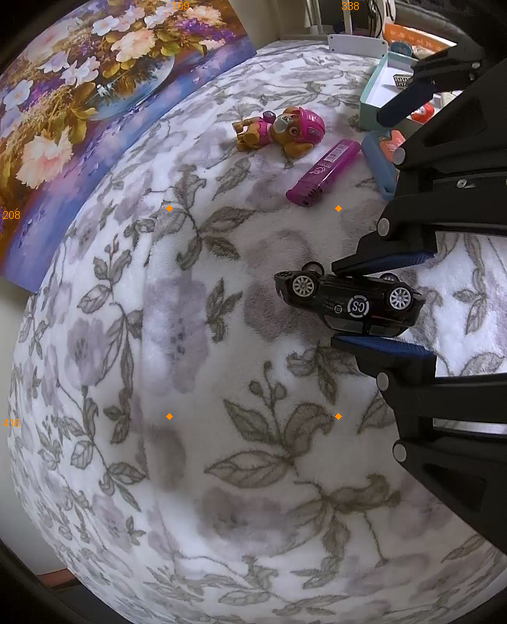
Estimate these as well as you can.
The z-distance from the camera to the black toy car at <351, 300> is 9.8 centimeters.
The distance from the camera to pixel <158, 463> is 11.1 centimeters.
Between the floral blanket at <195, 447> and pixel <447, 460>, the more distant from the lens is the floral blanket at <195, 447>.
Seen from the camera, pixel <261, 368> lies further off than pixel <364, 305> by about 3.1 centimeters.
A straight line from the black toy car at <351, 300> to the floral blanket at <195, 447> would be 11.9 centimeters long.
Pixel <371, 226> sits 13.7 centimeters from the camera.
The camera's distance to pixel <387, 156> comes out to 12.7 centimeters.
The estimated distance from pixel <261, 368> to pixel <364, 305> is 6.4 centimeters.
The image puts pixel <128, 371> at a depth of 14.1 centimeters.
